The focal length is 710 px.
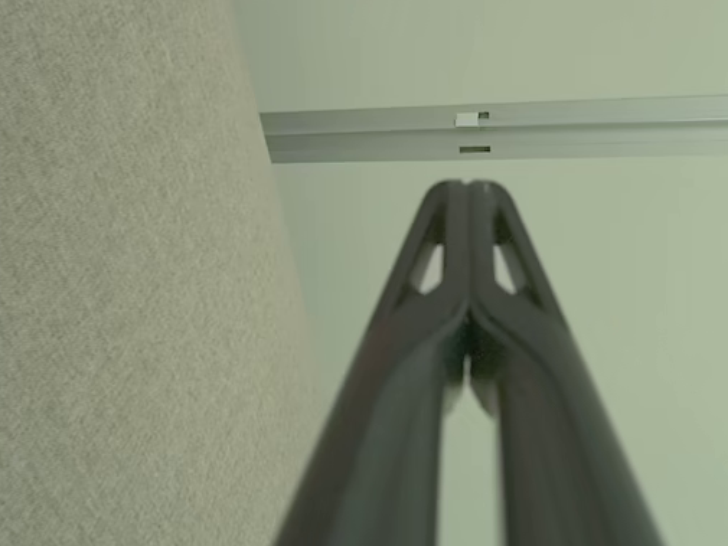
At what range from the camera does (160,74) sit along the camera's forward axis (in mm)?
295

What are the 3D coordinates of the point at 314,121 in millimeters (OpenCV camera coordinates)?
(-55, -169, 777)

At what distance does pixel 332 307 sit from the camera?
963 millimetres

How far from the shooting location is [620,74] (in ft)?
2.23

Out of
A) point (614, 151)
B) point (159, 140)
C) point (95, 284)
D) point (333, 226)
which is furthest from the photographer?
point (333, 226)

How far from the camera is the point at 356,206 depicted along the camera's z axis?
851 millimetres

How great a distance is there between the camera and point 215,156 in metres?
0.35

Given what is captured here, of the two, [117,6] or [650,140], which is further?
[650,140]

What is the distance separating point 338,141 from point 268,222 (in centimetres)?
36.9

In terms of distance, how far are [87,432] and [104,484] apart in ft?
0.08

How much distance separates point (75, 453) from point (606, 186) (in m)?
0.66

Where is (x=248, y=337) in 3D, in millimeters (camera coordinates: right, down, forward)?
(-62, 34, 404)

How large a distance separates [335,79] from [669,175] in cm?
38.5

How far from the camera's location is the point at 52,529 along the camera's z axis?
0.24 meters

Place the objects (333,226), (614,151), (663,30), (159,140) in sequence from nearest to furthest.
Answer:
(159,140), (663,30), (614,151), (333,226)

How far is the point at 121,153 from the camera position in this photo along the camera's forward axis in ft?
0.88

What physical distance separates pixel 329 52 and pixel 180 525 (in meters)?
0.52

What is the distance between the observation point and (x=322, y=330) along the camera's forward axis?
98.9 cm

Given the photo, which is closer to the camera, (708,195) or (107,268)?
(107,268)

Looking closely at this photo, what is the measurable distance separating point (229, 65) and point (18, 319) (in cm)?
19.8

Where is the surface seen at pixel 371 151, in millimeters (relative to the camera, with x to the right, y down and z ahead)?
(8, -139, 795)

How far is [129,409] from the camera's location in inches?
11.11
